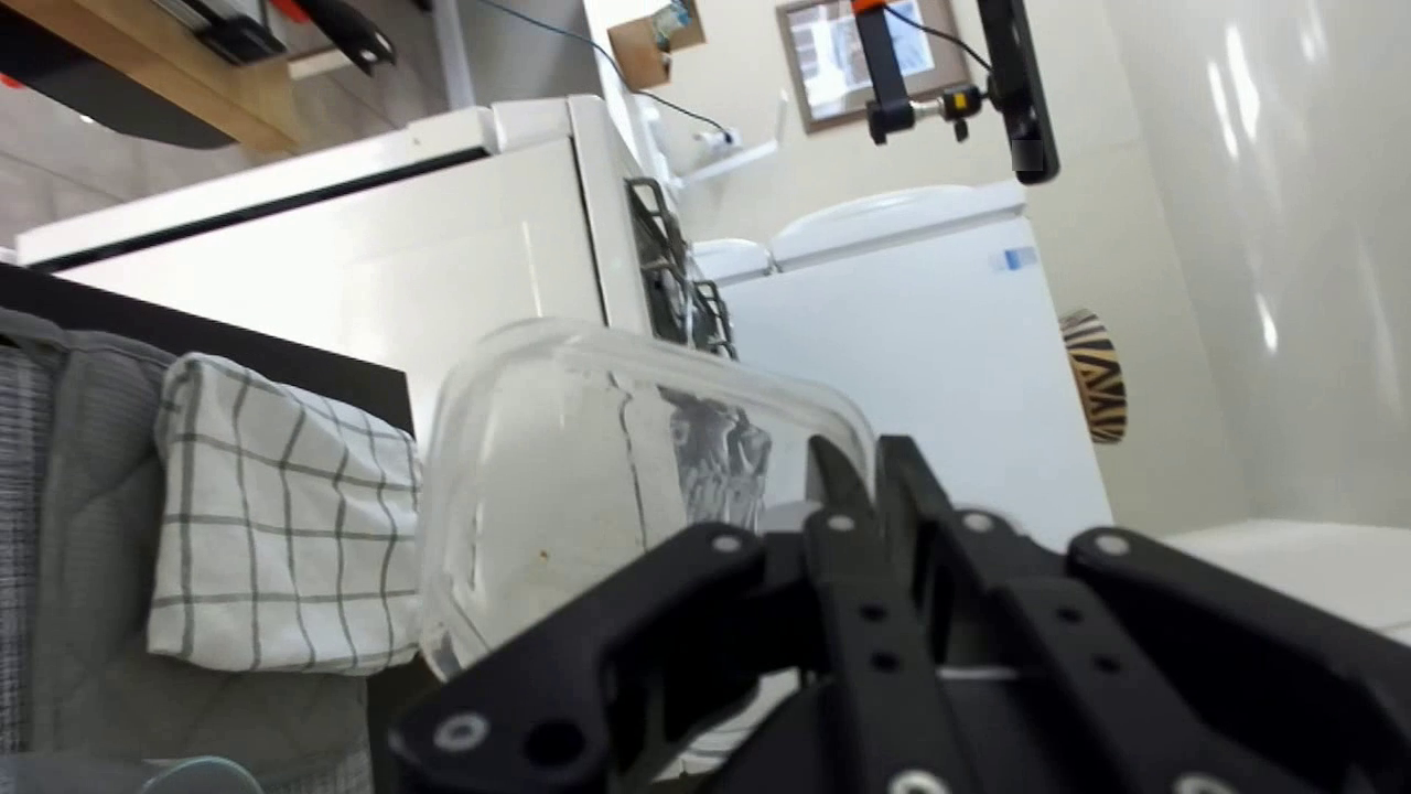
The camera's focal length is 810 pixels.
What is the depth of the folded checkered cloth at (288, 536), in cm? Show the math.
Real size: about 14.4 cm
Edge pixels: (281, 671), (297, 389)
Size in pixels = sqrt((297 - 281)^2 + (671 - 389)^2) = 282 px
Depth = focal length * real size / size in pixels = 810 * 14.4 / 282 = 41.4 cm
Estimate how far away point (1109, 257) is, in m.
2.321
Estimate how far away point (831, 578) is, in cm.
10.5
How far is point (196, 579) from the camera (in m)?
0.346
